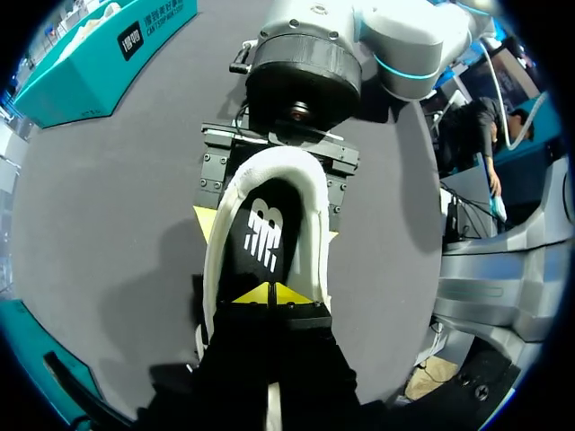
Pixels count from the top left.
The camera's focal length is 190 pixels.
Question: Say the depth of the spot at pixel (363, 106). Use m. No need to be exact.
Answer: 0.27 meters.

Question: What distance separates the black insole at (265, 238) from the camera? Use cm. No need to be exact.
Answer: 16 centimeters.

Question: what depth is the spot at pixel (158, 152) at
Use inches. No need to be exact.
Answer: 7 inches.

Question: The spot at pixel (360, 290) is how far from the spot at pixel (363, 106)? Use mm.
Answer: 293 millimeters.

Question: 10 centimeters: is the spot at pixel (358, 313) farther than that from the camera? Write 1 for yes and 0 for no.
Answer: 1

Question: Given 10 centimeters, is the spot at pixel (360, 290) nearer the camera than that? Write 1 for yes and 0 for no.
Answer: 0

